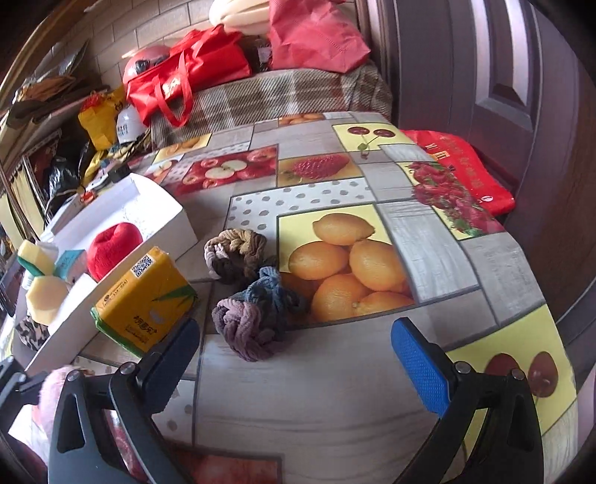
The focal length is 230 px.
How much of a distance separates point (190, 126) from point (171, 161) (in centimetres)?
24.4

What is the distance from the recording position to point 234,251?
0.598 feet

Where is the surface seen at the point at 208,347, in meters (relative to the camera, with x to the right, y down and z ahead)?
(-0.060, 0.065, 0.141)

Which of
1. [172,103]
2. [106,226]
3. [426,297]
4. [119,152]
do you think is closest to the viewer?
[426,297]

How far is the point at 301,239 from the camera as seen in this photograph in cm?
20.0

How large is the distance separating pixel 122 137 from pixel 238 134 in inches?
24.19

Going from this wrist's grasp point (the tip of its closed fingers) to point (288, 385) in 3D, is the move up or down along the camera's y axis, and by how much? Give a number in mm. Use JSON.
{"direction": "down", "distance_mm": 41}

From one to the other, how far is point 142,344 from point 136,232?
0.111 metres

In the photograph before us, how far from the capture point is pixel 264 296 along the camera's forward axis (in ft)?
0.468

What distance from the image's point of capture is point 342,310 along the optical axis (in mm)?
149

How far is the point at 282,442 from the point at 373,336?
0.085 metres

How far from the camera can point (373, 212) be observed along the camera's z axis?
0.683 ft

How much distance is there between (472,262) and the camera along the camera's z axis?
0.482 feet

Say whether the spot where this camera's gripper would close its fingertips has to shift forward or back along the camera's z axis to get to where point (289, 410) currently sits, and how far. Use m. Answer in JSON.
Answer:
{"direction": "back", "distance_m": 0.021}

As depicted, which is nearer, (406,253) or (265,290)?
(265,290)

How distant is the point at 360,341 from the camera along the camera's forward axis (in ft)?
0.431

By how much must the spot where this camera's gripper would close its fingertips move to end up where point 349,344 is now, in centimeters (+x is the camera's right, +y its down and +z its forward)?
(3.2, 2.0, 0.2)

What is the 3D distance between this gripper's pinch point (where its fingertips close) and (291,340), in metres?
0.022

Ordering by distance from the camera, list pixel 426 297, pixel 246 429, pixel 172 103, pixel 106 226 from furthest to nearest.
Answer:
pixel 172 103 > pixel 106 226 > pixel 426 297 > pixel 246 429

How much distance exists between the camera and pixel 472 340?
11.1 cm

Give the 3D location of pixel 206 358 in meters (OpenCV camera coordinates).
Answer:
(-0.060, 0.071, 0.135)

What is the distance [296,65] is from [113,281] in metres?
0.616

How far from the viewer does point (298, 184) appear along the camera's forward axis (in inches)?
10.25

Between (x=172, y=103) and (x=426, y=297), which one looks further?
(x=172, y=103)

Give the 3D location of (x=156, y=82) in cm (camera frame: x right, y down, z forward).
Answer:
(-41.1, -50.5, 44.2)

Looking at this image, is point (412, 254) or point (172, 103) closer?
point (412, 254)

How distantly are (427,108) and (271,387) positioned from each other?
2.361 ft
